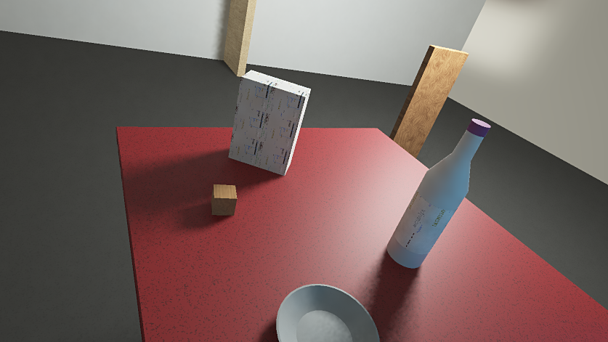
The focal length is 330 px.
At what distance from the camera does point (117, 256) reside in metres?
1.37

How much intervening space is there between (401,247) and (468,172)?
0.19 m

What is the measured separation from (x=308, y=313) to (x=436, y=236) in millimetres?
277

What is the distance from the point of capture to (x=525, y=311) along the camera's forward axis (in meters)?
0.63

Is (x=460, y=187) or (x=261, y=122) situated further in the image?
(x=261, y=122)

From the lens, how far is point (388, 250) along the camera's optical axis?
668 mm

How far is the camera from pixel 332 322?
498mm

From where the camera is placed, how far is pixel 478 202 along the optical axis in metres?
2.59

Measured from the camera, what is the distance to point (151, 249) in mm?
529

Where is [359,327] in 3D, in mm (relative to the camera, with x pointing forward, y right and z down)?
(493, 84, 234)

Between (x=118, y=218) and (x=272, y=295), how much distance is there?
1.31m

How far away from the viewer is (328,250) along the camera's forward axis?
0.63 m

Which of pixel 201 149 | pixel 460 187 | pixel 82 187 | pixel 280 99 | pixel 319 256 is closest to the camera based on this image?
pixel 460 187

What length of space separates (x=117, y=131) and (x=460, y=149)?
2.446ft

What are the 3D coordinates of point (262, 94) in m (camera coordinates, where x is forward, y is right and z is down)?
(0.714, -0.090, -0.166)

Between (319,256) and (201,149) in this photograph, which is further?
(201,149)

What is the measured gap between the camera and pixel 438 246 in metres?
0.73

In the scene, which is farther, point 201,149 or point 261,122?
point 201,149

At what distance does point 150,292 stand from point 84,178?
1.54 m

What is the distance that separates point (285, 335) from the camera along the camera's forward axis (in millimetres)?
447

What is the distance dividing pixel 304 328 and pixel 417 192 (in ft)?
1.01

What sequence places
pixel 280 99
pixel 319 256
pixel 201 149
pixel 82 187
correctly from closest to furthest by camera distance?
pixel 319 256
pixel 280 99
pixel 201 149
pixel 82 187

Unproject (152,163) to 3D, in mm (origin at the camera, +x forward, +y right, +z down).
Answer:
(716, -330, -18)
